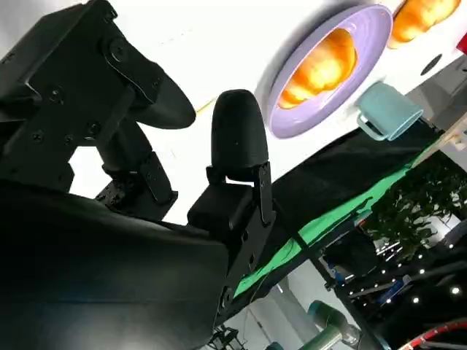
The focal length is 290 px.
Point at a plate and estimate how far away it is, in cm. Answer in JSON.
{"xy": [292, 120], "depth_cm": 41.9}
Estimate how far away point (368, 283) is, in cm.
545.5
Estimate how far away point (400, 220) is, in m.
4.034
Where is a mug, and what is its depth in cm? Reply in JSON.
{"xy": [387, 109], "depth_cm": 52.0}
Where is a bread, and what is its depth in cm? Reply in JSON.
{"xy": [423, 17], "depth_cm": 36.6}
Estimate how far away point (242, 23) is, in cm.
24.0
